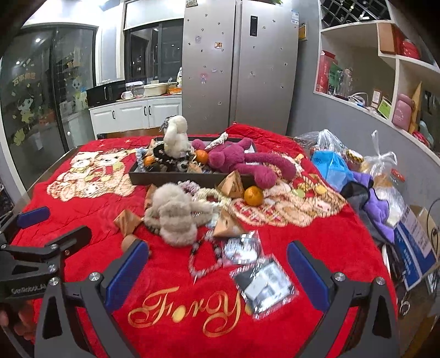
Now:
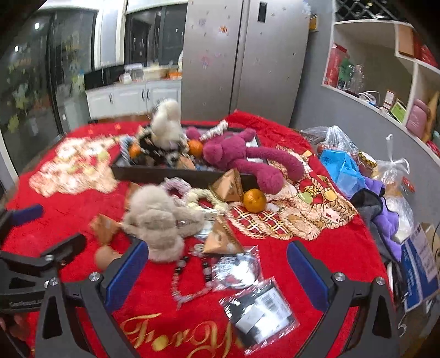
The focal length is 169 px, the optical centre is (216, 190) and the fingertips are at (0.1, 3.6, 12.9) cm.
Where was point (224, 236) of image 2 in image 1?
[230, 220]
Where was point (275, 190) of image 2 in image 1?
[270, 185]
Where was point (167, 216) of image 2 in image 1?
[185, 205]
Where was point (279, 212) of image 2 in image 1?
[275, 204]
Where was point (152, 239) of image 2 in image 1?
[172, 224]
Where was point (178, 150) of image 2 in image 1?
[186, 158]
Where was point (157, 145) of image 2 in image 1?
[169, 154]
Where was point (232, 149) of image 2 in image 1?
[232, 155]
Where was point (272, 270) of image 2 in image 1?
[272, 249]
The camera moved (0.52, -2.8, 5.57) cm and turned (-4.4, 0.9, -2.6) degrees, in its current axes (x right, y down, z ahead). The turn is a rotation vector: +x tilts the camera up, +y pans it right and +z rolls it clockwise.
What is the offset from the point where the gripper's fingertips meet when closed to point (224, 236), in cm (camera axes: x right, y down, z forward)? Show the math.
Match in image 1: (230, 220)
Lens distortion: small
With the camera's turn undone = (230, 220) rotated by (4.4, -0.9, 2.6) degrees = (226, 207)
Disparity in y = 207 − 236 = -29 px
Pixels from centre = 207 − 190 = 17 px
Depth = (focal length × move down − pixels from centre × move ahead) / disparity = (169 × (-2.8) − 17 × 5.57) / (-29) = (-473.2 − 94.69) / (-29) = -567.89 / (-29) = 19.6 cm
Right of the camera ≈ 0.9 cm
Down from the camera ≈ 5.5 cm
From the fingertips = (right, down, depth) − fingertips = (0.9, 5.5, 19.6) − (0.1, 3.6, 12.9) = (0.8, 1.9, 6.7) cm
Between the fingers? no
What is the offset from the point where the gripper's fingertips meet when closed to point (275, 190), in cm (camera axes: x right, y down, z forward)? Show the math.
Match in image 1: (270, 185)
Lens distortion: small
With the camera's turn undone = (270, 185) rotated by (4.4, -0.9, 2.6) degrees = (268, 174)
Disparity in y = 174 − 190 = -16 px
Pixels from centre = 174 − 190 = -16 px
Depth = (focal length × move down − pixels from centre × move ahead) / disparity = (169 × (-2.8) − (-16) × 5.57) / (-16) = (-473.2 − (-89.12)) / (-16) = -384.08 / (-16) = 24.0 cm
Right of the camera ≈ 8.8 cm
Down from the camera ≈ 0.1 cm
From the fingertips = (right, down, depth) − fingertips = (8.8, 0.1, 24.0) − (0.1, 3.6, 12.9) = (8.7, -3.5, 11.1) cm
Between the fingers? no
